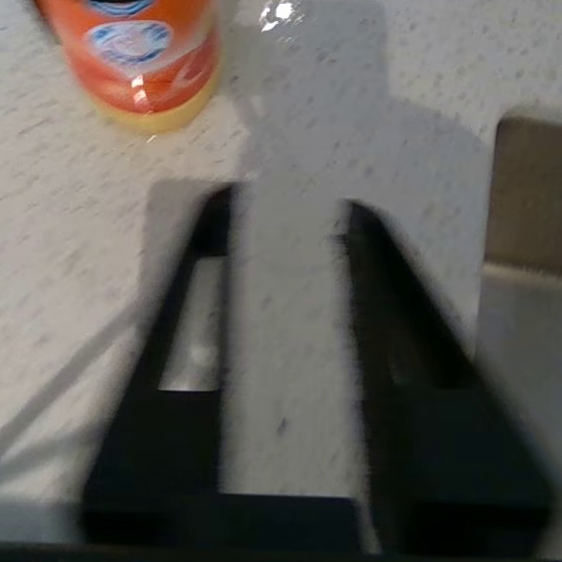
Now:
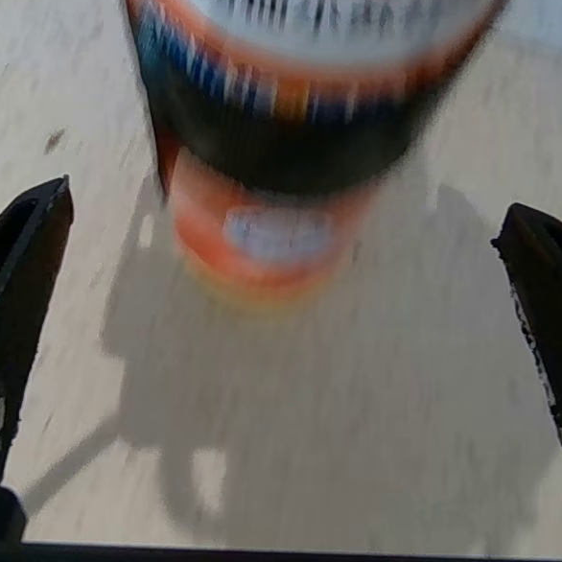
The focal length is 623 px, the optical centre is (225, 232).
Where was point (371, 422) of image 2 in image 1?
[257, 211]
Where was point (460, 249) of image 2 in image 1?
[319, 69]
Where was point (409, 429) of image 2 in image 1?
[287, 212]
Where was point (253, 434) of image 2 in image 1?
[165, 233]
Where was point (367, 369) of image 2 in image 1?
[250, 172]
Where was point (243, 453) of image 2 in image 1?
[158, 247]
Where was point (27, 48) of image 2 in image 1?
out of view
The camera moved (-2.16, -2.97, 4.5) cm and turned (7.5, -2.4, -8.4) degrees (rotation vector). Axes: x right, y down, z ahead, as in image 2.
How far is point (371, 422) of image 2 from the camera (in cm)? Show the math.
Match in image 1: (257, 211)
Lens distortion: small
With the camera's turn undone = (257, 211) rotated by (-7.5, 2.4, 8.4) degrees = (280, 299)
Shift in y = 299 - 422 = -123 px
Pixels from centre = 299 - 232 = 67 px
Depth = (focal length * move down - pixels from centre * move ahead) / shift = (623 * (-2.97) - 67 * 4.5) / (-123) = (-1850.31 - 301.5) / (-123) = -2151.81 / (-123) = 17.5 cm
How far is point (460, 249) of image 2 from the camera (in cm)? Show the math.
Match in image 1: (319, 69)
Lens distortion: small
With the camera's turn undone = (319, 69) rotated by (-7.5, 2.4, 8.4) degrees = (360, 169)
Shift in x = 360 - 460 = -100 px
Pixels from centre = 360 - 225 = 135 px
Depth = (focal length * move right - pixels from centre * move ahead) / shift = (623 * (-2.16) - 135 * 4.5) / (-100) = (-1345.68 - 607.5) / (-100) = -1953.18 / (-100) = 19.5 cm
